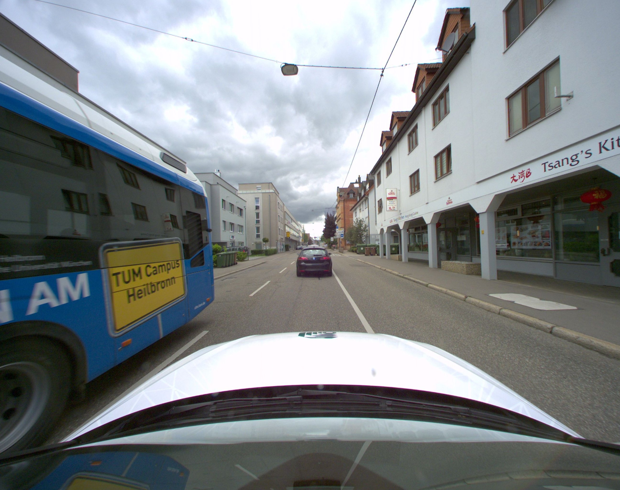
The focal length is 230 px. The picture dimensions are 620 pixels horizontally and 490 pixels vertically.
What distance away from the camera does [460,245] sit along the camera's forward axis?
1432 cm

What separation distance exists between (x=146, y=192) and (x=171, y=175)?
49.8 inches

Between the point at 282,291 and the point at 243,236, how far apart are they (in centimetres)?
3282

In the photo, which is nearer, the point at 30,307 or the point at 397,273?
the point at 30,307

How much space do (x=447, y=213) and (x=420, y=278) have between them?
5923 mm

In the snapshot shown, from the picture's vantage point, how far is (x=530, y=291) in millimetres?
6429

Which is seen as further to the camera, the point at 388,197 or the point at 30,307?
the point at 388,197

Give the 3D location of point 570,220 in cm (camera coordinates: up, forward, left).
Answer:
(124, 1268, -1401)

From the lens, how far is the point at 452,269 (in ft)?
35.6

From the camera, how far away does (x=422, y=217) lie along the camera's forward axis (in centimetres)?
1449

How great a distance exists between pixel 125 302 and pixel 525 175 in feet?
31.9

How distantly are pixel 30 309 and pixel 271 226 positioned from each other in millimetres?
43722

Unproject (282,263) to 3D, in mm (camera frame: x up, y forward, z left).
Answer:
(-1749, 20843, 2853)

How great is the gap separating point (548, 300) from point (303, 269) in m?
7.80

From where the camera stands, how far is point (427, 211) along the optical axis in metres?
13.1

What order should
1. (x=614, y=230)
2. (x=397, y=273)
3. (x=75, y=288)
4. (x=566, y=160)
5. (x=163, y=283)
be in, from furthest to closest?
(x=614, y=230) > (x=397, y=273) > (x=566, y=160) > (x=163, y=283) > (x=75, y=288)

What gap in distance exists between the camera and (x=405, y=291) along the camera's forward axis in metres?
7.37

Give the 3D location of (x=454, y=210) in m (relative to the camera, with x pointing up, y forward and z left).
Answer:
(1.72, 12.31, -7.44)

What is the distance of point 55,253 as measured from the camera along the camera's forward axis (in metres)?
2.02

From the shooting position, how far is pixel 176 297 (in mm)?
3656

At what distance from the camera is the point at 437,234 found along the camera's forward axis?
47.6 ft

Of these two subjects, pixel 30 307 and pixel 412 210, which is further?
pixel 412 210

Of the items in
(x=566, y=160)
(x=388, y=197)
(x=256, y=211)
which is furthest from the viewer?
(x=256, y=211)
